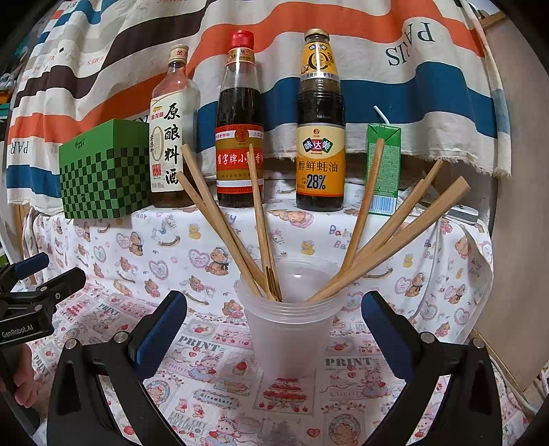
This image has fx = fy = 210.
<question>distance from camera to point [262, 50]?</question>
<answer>Somewhere near 24.0 cm.</answer>
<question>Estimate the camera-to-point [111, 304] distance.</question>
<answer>About 25.3 cm from the camera.</answer>
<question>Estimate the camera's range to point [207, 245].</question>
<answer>I'd estimate 24.1 cm.</answer>
